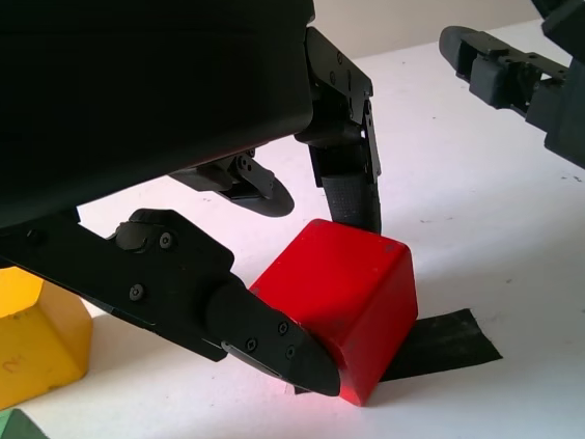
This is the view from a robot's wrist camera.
1. How far is the point at (83,366) from where the picture was taken?
~0.200 meters.
2. What is the distance between the camera and the point at (295,180)?
~0.322 meters.
3. What's the distance to the point at (15,312) from the camera position?
~0.173 meters.
